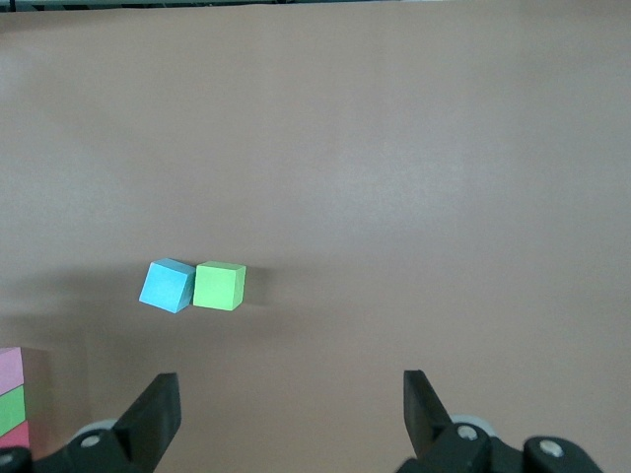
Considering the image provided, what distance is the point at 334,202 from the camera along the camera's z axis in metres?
0.607

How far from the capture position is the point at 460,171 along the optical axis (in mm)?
598

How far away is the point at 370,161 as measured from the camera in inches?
23.70

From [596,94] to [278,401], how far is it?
2.299 feet

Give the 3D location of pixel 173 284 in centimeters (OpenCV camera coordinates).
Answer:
(-21.3, 6.8, 55.9)

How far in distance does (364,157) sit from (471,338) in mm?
338

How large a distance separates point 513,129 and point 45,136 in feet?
2.448

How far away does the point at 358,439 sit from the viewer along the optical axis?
0.623m

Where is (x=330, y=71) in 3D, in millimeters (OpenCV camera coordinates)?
(20, -261, 595)

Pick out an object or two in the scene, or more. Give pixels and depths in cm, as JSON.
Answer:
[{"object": "green block", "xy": [218, 286], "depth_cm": 55.6}]

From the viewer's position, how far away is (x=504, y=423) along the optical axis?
0.616 metres

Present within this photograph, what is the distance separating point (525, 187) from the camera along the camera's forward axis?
1.958ft

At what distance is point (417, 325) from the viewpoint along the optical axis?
2.009ft

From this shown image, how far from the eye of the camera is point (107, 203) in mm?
614

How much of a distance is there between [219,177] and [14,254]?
1.195 ft
